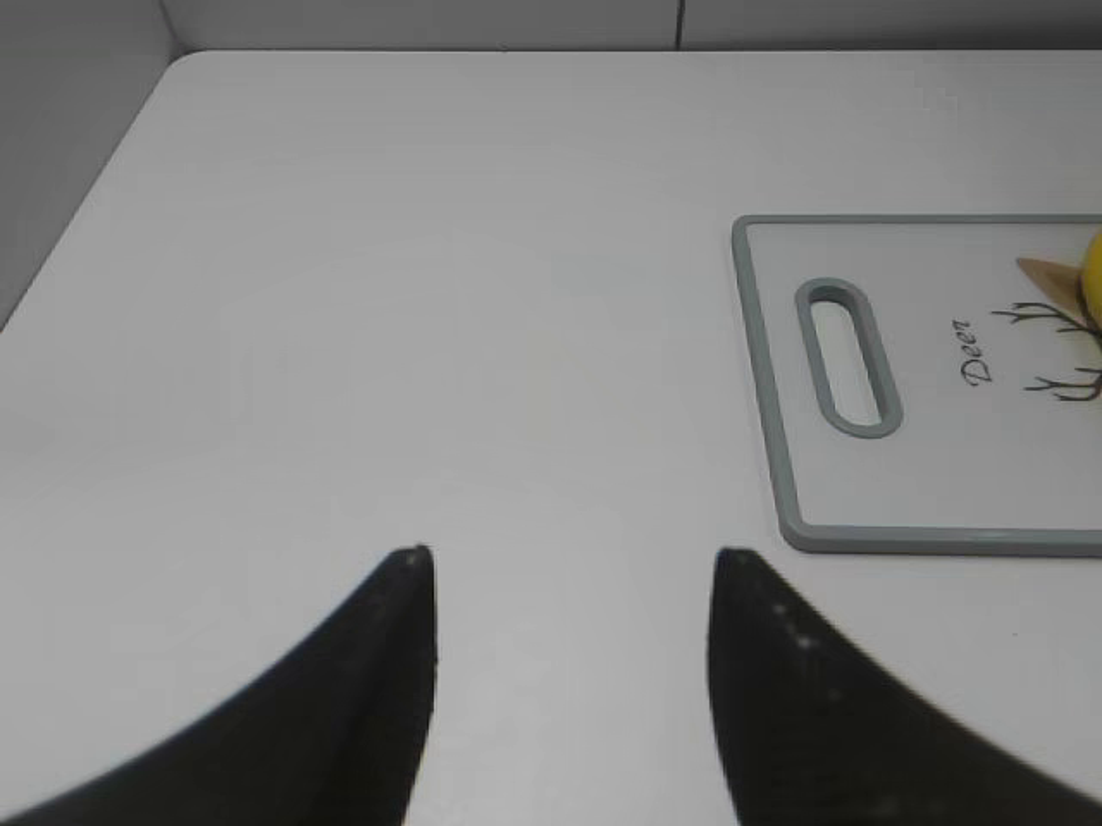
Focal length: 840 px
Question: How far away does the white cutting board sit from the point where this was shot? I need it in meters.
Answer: about 0.408 m

